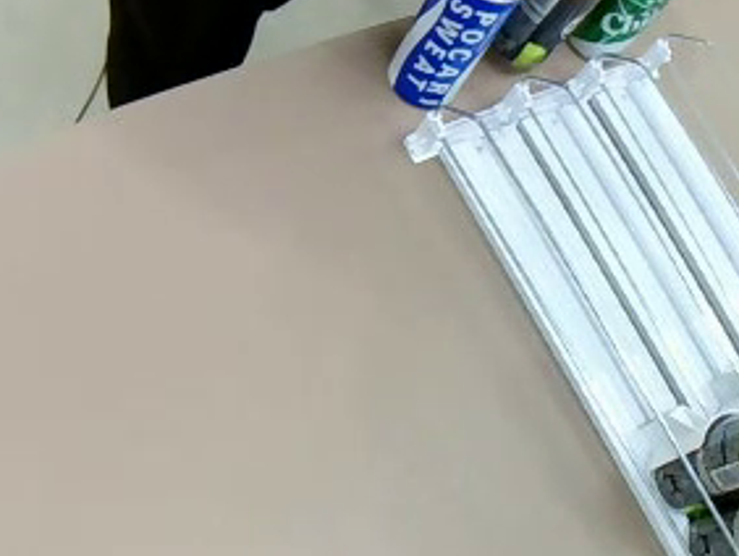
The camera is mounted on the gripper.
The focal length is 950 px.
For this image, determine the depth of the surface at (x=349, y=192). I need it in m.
About 0.633 meters.

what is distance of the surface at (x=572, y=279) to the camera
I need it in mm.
Maybe 653 millimeters.

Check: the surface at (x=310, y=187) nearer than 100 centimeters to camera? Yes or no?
yes

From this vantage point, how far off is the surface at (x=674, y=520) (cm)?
The depth is 60.5 centimeters.

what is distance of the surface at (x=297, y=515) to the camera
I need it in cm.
It's 54.6 centimeters away.

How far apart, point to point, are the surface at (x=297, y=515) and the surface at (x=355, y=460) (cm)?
Best guess: 5.0 centimeters.

